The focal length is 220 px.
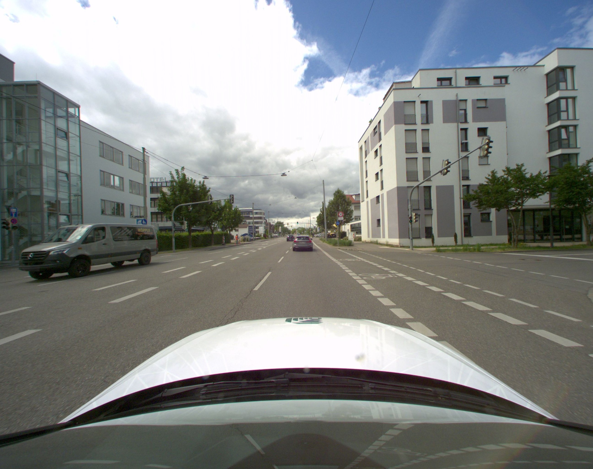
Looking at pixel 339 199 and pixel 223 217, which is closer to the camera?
pixel 339 199

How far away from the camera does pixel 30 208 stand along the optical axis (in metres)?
20.6

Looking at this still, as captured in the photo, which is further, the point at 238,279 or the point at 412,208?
the point at 412,208

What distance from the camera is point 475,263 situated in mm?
10293

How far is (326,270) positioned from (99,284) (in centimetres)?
793

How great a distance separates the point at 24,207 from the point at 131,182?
15574 millimetres

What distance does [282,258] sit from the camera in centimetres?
1386

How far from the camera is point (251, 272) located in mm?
8836

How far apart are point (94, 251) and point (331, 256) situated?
12454mm

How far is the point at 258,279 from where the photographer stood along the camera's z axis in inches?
297

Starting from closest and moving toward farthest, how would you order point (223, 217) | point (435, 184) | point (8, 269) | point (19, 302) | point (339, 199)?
point (19, 302) < point (8, 269) < point (435, 184) < point (339, 199) < point (223, 217)

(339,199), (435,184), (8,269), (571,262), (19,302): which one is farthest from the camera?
(339,199)

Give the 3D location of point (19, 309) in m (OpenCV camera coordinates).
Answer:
(-6.11, 1.64, 4.83)

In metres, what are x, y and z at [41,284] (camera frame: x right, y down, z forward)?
(-9.15, 1.80, 7.83)

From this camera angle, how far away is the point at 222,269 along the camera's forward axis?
9711 mm

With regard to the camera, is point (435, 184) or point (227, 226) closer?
point (435, 184)

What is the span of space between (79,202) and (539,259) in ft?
131

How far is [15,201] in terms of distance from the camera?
17729 millimetres

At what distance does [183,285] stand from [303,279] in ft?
12.0

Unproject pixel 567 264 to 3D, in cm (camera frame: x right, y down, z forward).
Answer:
(1129, 131, 941)

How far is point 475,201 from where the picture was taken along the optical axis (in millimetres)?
18525

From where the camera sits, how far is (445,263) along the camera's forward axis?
407 inches

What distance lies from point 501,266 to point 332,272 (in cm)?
722
